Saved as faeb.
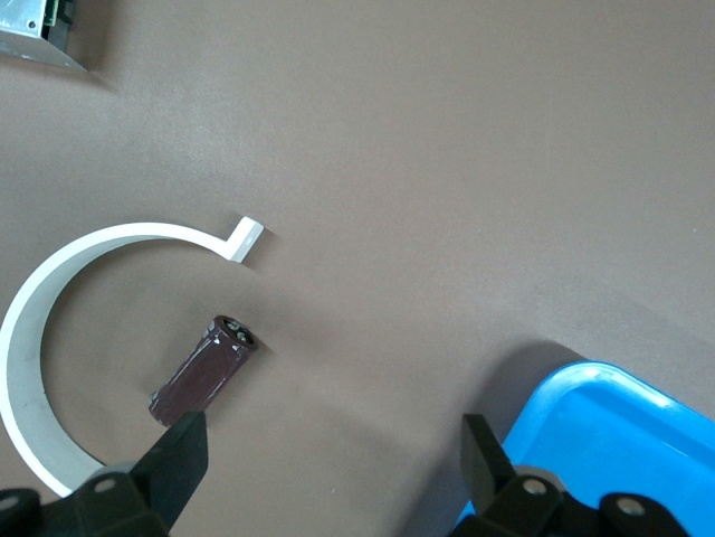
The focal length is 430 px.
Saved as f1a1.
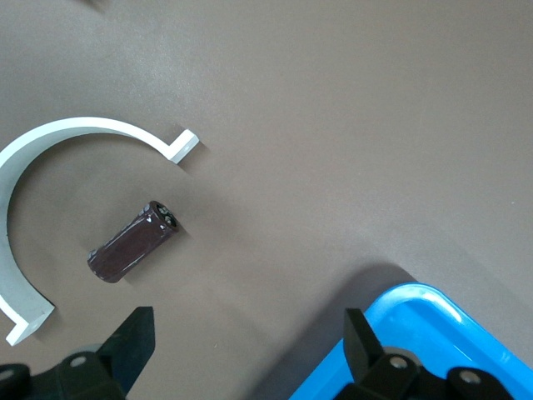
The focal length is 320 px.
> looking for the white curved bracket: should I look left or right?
left
